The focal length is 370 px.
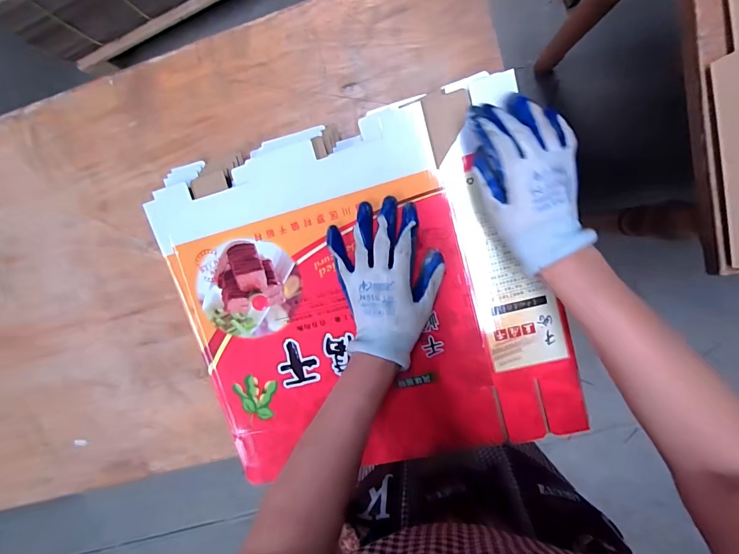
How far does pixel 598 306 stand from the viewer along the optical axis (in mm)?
323

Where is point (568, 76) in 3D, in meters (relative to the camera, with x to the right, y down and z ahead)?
(0.613, -0.616, 1.146)

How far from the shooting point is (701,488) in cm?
28.5

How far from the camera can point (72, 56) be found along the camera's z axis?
3.621 ft

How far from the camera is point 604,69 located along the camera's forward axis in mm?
1065

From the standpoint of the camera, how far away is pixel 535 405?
446mm

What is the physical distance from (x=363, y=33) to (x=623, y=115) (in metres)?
0.972

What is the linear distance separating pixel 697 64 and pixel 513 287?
1.209 feet

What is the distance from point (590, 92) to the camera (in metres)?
1.130

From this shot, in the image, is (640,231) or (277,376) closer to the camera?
(277,376)

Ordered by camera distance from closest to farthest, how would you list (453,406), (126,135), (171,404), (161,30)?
1. (453,406)
2. (126,135)
3. (171,404)
4. (161,30)

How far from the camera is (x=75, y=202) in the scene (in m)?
0.565

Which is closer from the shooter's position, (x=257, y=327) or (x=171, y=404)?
(x=257, y=327)

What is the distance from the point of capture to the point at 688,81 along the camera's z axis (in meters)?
0.479

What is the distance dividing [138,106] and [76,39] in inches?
34.92

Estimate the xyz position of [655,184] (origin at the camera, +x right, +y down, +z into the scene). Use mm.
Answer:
(832, -269, 1083)

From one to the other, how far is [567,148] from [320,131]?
0.926ft

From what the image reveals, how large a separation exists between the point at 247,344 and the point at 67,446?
0.417 m

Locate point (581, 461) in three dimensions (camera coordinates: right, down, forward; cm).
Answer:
(73.9, 64.4, 130.0)

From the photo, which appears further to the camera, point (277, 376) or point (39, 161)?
point (39, 161)

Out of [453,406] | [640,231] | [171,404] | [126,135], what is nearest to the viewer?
[453,406]

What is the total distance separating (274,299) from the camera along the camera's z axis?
1.560ft

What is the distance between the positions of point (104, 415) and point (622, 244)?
1462mm
